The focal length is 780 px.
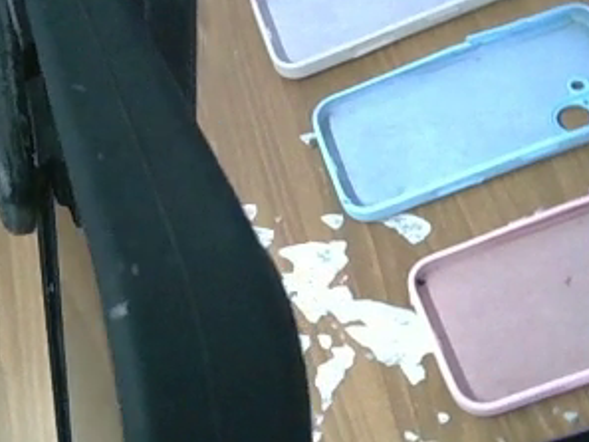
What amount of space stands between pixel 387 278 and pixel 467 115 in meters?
0.09

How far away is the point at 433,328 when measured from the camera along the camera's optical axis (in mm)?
347

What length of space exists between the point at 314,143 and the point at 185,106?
0.35 m

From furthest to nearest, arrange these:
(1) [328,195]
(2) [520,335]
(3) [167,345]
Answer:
(1) [328,195]
(2) [520,335]
(3) [167,345]

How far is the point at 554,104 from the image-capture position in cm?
38.9

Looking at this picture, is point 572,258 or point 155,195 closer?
point 155,195

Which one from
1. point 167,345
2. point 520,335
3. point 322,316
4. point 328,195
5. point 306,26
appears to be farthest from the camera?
point 306,26

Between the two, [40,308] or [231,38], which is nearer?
[40,308]

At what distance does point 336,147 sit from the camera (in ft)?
1.33

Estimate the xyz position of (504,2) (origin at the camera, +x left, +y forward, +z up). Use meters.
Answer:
(-0.112, 0.429, 0.117)

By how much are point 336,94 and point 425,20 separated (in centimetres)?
6.4

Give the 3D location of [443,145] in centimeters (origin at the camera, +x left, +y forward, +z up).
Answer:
(-7.2, 39.2, 3.7)

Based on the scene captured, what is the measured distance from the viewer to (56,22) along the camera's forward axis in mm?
82

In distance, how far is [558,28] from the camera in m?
0.41

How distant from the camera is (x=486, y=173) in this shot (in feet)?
1.24

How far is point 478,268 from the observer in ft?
1.18

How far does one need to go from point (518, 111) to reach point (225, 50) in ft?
0.57

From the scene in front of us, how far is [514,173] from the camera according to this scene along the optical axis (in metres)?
0.38

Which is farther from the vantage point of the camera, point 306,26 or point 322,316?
point 306,26

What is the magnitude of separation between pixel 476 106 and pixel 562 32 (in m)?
0.06

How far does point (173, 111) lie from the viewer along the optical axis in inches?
2.74

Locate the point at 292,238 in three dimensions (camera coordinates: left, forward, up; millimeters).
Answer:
(2, 393, -9)

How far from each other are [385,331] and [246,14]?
0.22m
